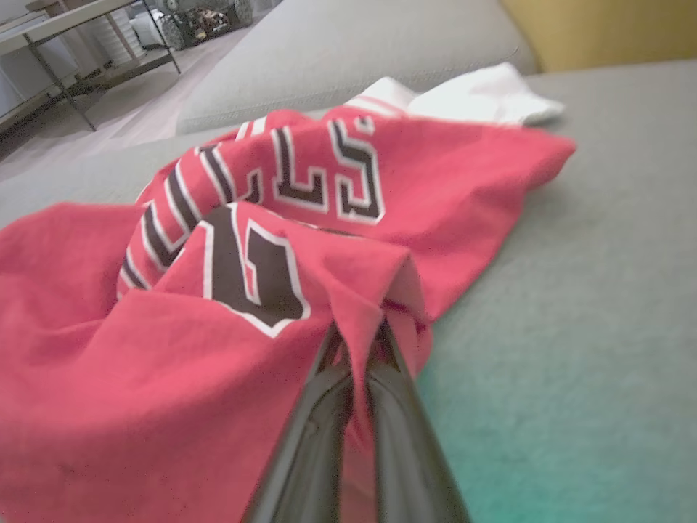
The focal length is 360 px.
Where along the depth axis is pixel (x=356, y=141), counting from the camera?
17.7cm

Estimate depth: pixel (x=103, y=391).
11.0cm

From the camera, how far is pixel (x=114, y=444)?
10.0cm

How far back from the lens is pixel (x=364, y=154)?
17.9cm

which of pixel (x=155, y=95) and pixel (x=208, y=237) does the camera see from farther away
pixel (x=155, y=95)

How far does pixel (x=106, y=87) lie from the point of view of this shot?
215.6cm

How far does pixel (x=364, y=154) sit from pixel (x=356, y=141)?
0.7cm

